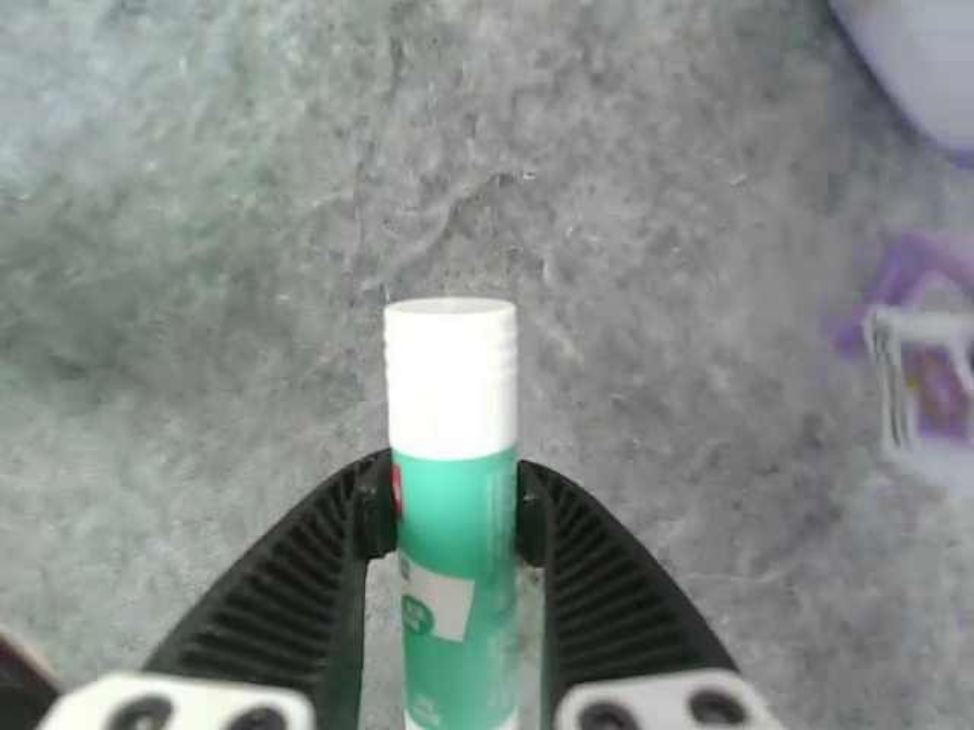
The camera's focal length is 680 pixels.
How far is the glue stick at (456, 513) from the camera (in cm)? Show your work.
Real size ≈ 2.0 cm
Edges: (400, 514), (514, 513)
Size in pixels = √((514 − 400)² + (514 − 513)²) = 114 px
Depth = focal length × real size / size in pixels = 680 × 2.0 / 114 = 11.9 cm
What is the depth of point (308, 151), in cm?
18.4
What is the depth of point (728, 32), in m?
0.183
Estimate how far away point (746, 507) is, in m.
0.206
